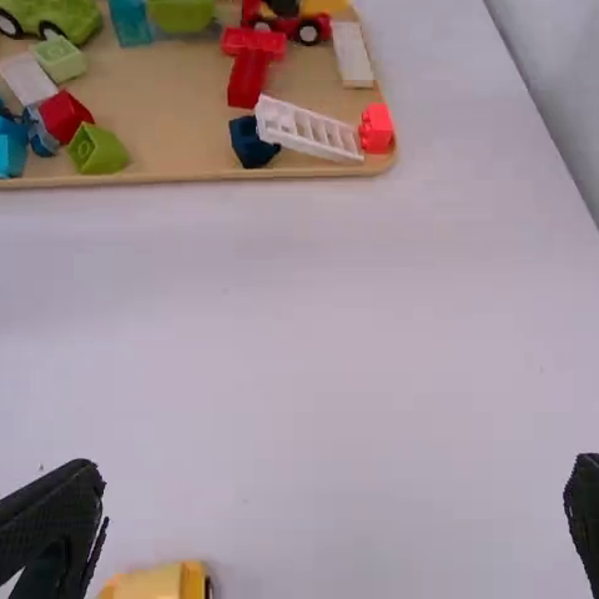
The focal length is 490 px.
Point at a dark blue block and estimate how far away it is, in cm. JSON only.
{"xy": [253, 152], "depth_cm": 41.7}
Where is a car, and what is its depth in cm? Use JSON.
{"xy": [74, 19], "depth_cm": 47.3}
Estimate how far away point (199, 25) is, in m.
0.49
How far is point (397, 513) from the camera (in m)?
0.31
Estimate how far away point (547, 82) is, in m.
0.55
